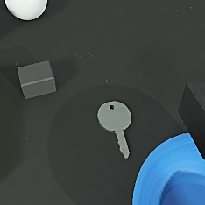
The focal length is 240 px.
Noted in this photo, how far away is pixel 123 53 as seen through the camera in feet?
0.76

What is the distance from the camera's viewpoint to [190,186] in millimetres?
174

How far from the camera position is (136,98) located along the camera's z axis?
0.21 metres

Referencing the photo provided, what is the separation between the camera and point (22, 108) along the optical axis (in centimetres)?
19.3

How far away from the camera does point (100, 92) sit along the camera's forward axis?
0.21m

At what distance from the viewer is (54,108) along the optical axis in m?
0.20

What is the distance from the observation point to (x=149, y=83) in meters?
0.22

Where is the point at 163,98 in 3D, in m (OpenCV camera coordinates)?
(0.051, -0.004, 0.211)

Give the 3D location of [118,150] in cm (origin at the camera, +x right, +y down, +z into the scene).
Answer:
(1.2, 3.5, 18.5)

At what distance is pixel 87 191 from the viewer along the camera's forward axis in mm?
168

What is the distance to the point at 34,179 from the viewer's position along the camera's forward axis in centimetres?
16.8
